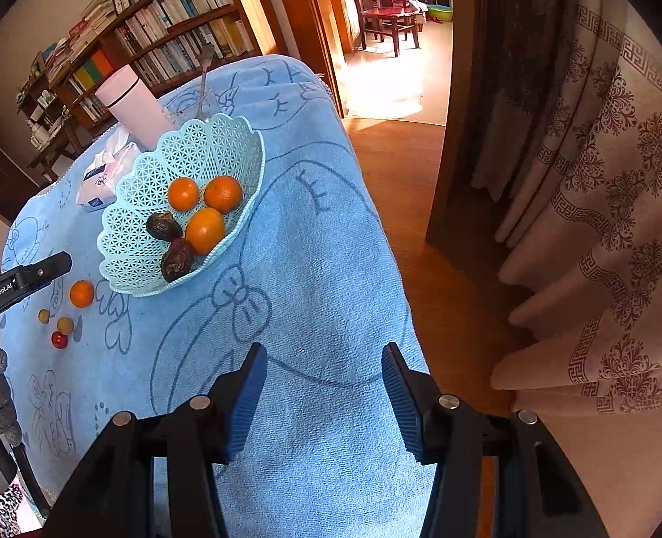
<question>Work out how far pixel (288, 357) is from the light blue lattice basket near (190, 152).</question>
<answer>That's roughly 27.0 centimetres.</answer>
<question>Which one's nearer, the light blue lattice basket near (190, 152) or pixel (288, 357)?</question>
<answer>Pixel (288, 357) is the nearer one.</answer>
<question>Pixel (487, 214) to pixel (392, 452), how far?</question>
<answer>My estimate is 104.0 centimetres.</answer>
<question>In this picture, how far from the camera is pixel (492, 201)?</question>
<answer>Roughly 96.6 centimetres from the viewpoint.</answer>
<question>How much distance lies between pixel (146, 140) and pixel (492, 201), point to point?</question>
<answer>About 114.2 centimetres, straight-line.</answer>
